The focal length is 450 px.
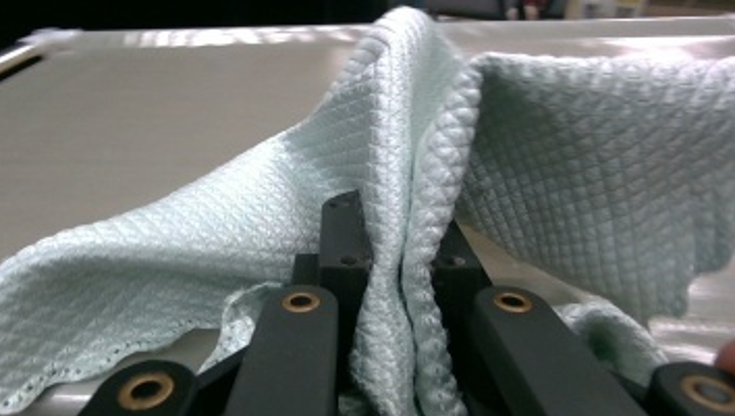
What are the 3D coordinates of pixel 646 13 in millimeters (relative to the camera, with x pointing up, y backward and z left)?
(550, -1311, -788)

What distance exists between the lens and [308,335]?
2.45 inches

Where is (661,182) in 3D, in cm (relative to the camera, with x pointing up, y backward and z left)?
(0.5, -9.2, -5.8)

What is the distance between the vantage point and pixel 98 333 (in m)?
0.100

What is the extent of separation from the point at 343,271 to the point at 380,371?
0.017 meters

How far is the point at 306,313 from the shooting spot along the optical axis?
0.067 m

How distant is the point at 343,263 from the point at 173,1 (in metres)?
1.540

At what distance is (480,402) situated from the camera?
70 mm

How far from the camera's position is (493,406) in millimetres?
67

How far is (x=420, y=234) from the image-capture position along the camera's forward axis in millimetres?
81

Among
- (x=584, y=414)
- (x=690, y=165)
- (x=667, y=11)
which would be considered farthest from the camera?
(x=667, y=11)

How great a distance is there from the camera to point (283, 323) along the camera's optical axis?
0.213 ft

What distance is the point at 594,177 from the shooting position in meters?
0.095

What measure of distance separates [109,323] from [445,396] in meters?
0.078

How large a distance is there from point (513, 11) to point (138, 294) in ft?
12.750

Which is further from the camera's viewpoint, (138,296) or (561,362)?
(138,296)

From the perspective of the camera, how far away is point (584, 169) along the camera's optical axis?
0.095 meters

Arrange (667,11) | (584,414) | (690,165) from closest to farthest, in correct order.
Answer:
(584,414)
(690,165)
(667,11)

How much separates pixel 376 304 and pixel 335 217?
2.2 centimetres

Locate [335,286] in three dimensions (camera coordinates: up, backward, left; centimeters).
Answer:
(-1.3, -7.8, 0.6)

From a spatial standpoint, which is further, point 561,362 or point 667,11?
point 667,11

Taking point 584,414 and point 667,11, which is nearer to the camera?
point 584,414
